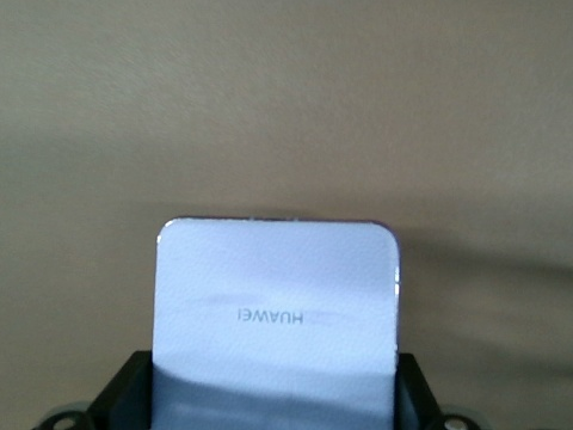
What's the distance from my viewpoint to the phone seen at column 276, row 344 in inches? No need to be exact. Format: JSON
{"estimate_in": 5}

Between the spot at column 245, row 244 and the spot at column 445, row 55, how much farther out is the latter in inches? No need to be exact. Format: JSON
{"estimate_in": 1}

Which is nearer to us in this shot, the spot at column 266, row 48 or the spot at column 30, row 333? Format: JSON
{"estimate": "spot at column 266, row 48"}

